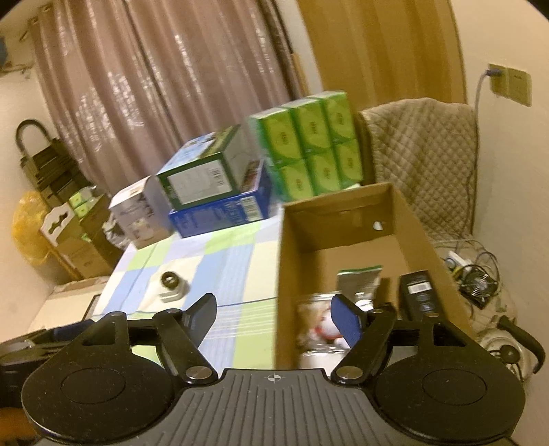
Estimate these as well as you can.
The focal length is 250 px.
Operator: Between the spot at pixel x=396, y=179 and the spot at pixel x=140, y=316, which is nearer the lens?
Robot: The nearer one is the spot at pixel x=140, y=316.
Operator: Is the spot at pixel x=304, y=23 at less than 300 mm from the camera? (yes/no)
Robot: No.
Operator: Can you tell me which is farther away, the spot at pixel x=123, y=434 or the spot at pixel x=228, y=287?
Robot: I think the spot at pixel x=228, y=287.
Operator: From the camera's point of view, is the spot at pixel x=239, y=37 more than 600 mm away? (yes/no)
Robot: Yes.
Operator: In this picture, how far from the camera is the spot at pixel x=424, y=329?
Robot: It's 72 mm away.
Operator: Estimate, in the real 3D scene, the distance from the spot at pixel x=239, y=37 to the spot at pixel x=396, y=179.
Robot: It comes to 1201 mm.
